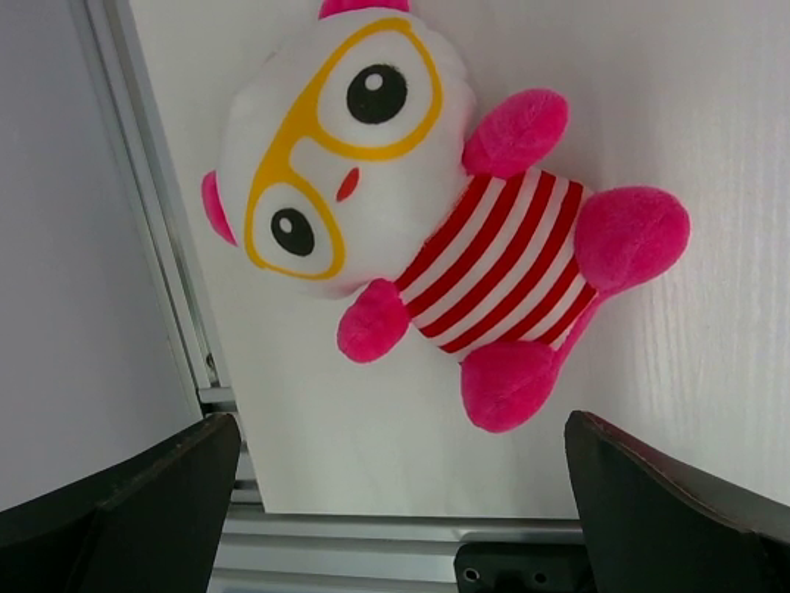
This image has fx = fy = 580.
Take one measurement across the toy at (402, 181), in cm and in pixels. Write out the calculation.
Actual span ≈ 16.8 cm
Edges: (266, 61), (578, 337)
Span in pixels = √((578 − 266)² + (337 − 61)²) = 417 px
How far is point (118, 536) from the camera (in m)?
0.088
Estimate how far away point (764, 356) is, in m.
0.261
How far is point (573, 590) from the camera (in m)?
0.319
